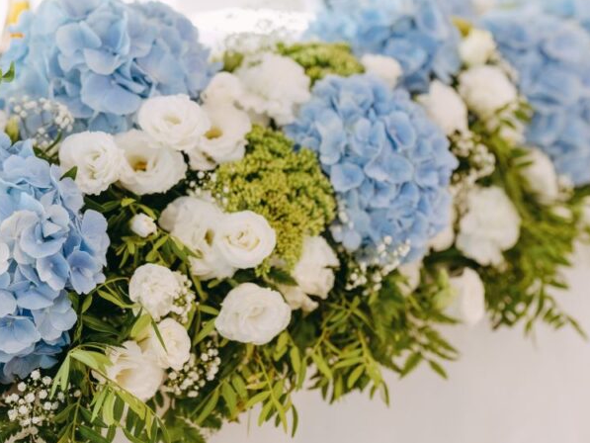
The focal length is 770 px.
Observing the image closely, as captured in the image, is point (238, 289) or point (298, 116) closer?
point (238, 289)

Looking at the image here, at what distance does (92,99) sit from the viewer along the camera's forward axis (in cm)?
71

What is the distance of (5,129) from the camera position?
2.34 ft

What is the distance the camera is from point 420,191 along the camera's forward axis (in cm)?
82

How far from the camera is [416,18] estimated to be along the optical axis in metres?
1.01

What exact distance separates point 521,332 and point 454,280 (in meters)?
0.34

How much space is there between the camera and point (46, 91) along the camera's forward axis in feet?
2.39

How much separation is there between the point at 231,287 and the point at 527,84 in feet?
2.00

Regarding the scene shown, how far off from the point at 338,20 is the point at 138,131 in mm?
460

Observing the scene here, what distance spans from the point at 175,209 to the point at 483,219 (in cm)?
40

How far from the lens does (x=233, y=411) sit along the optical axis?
2.26 feet

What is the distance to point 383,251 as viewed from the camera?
795 millimetres

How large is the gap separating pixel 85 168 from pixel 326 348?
298 mm

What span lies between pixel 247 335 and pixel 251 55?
0.37 meters

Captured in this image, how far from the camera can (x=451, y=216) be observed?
932 mm

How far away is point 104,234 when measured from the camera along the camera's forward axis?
615 mm

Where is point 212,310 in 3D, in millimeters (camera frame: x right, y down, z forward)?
(-74, 80, 689)

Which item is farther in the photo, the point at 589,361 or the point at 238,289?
the point at 589,361

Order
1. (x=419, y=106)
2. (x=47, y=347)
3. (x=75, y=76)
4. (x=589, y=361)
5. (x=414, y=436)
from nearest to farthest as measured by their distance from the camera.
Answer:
(x=47, y=347), (x=75, y=76), (x=419, y=106), (x=414, y=436), (x=589, y=361)

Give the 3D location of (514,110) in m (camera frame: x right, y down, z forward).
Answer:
(0.29, -0.15, 1.04)

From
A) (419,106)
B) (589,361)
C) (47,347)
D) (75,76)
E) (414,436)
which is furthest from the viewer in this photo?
(589,361)

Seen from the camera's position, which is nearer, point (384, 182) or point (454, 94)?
point (384, 182)

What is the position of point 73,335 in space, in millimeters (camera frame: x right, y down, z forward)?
(-184, 95, 629)
